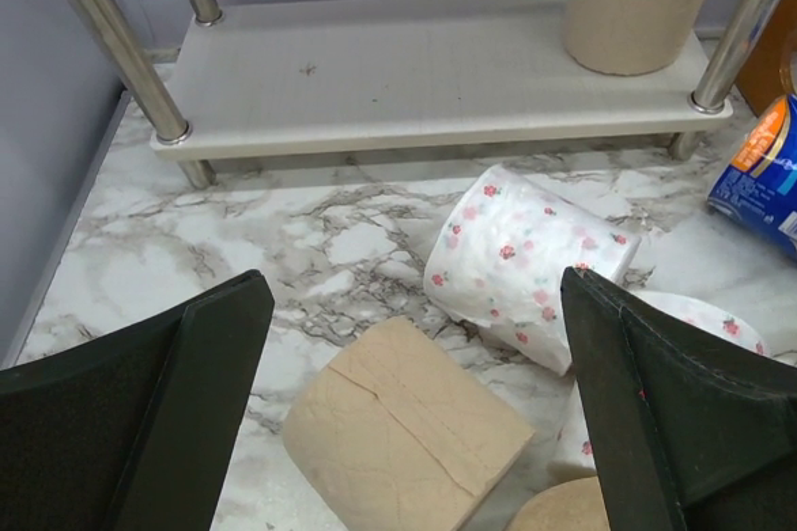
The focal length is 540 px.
From the camera's perspective, should a hand pushing the tan roll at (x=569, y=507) sideways away from the gripper start on its right or left side?
left

For a grab at the centre of this view, which way would the grab be too far relative to the tan roll, left or right?
left

